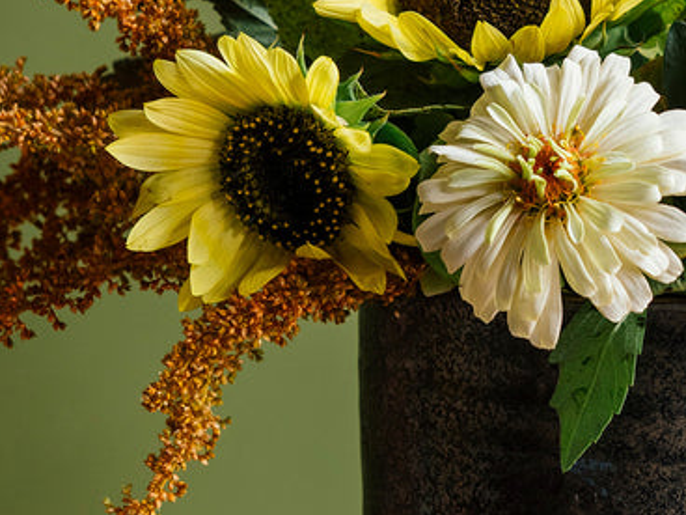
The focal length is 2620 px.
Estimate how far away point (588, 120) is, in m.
0.707
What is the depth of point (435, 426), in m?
0.794
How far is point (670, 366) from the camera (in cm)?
76.5
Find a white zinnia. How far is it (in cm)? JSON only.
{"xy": [562, 193], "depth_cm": 70.6}
